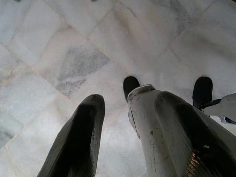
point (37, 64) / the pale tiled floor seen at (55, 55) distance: 3.7 inches
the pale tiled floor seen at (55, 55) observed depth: 25.8 inches
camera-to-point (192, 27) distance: 24.5 inches
